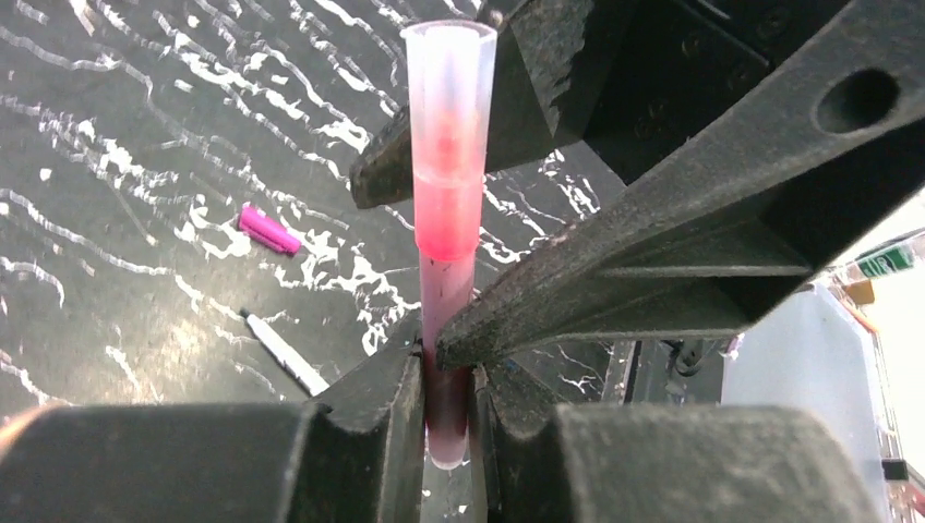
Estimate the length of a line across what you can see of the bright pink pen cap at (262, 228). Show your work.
Physical size ≈ 4.0 cm
Edges: (240, 215), (297, 250)
Apparent size = √((297 − 240)² + (250 − 215)²) = 67 px
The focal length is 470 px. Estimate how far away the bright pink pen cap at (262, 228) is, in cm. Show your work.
Distance from the camera = focal length × physical size / apparent size = 470 × 4.0 / 67 = 28.1 cm
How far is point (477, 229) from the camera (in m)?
0.086
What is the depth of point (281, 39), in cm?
37.4
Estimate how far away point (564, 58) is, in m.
0.120
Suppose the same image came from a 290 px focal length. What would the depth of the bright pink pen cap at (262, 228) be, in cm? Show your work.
Distance from the camera = focal length × physical size / apparent size = 290 × 4.0 / 67 = 17.3 cm
